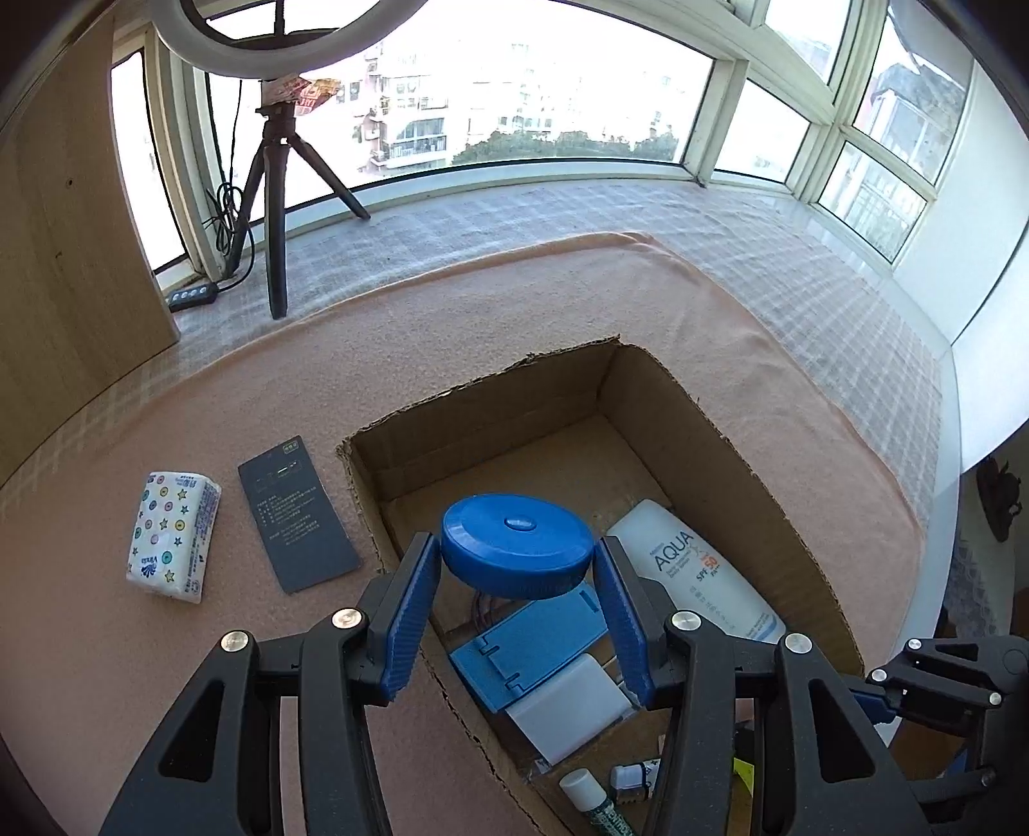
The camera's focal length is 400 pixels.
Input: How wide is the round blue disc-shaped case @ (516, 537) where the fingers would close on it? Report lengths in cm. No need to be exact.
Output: I'd say 5 cm.
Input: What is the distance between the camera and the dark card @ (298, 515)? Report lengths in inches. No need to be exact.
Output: 8 in from the camera.
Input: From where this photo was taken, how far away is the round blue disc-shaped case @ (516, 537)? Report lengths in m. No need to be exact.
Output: Roughly 0.12 m.
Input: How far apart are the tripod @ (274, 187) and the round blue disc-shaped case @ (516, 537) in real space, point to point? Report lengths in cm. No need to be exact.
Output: 34 cm
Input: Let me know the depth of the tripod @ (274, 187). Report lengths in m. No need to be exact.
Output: About 0.24 m from the camera.
